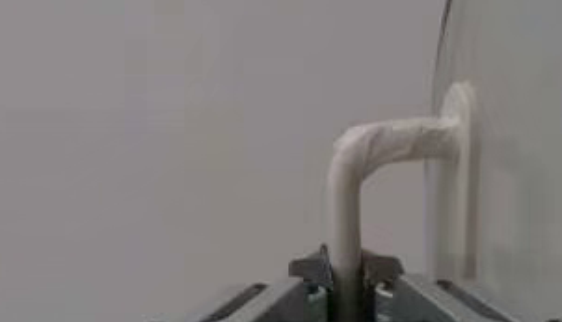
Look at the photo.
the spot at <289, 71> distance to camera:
41 cm.
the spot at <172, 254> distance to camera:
42 cm.
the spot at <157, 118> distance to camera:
42 cm.
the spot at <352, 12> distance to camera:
40 cm.
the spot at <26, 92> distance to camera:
43 cm.
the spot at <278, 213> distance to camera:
41 cm.
